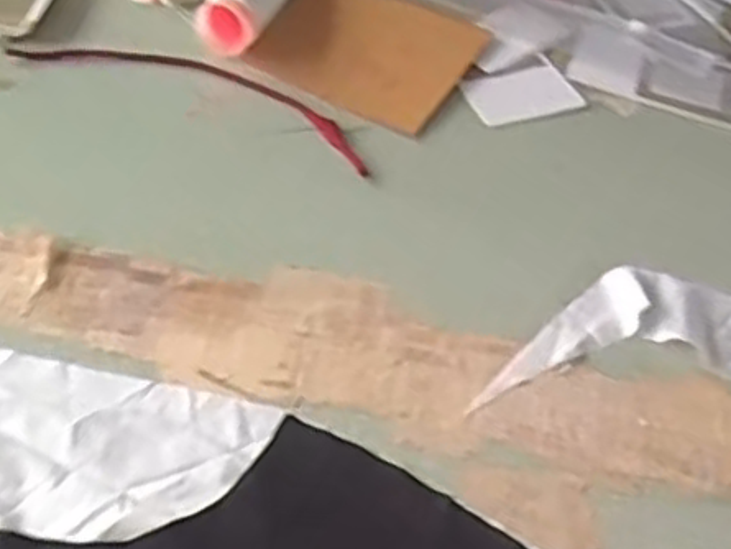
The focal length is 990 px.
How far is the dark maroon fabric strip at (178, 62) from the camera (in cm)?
70.3
